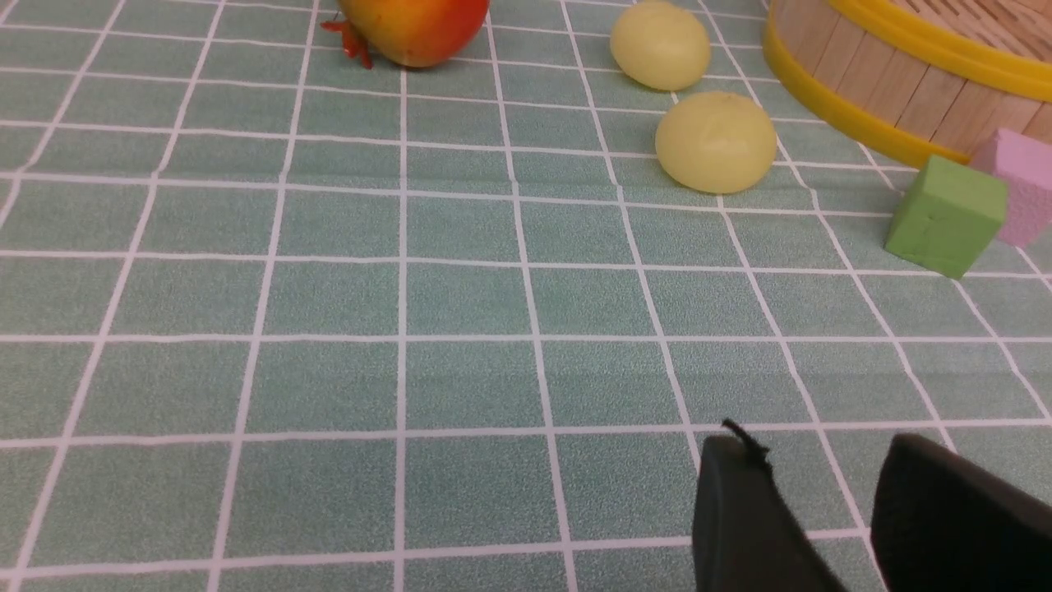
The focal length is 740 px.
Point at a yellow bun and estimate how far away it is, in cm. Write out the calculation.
Position in the image: (713, 138)
Edges: (655, 142), (776, 142)
Size in the image = 776 - 655 = 121 px
Real size: about 5.5 cm
Distance from the camera = focal length * real size / size in the image = 740 * 5.5 / 121 = 33.6 cm
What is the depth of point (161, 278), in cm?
26.7
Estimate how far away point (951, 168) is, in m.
0.337
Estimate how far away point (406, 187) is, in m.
0.321
